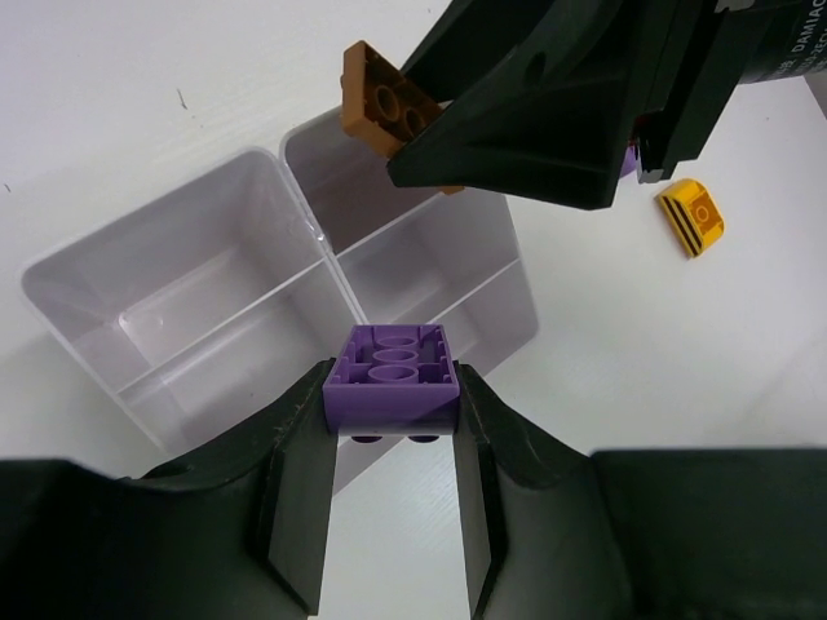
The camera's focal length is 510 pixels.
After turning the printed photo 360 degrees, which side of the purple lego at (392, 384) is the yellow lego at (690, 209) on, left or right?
right
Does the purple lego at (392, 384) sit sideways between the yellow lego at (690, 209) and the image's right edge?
no
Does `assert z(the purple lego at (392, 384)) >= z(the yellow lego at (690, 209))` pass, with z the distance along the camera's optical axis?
no
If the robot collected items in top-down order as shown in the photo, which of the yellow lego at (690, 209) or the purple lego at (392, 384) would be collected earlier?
the yellow lego
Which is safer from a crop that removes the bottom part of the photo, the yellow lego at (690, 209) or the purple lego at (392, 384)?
the yellow lego
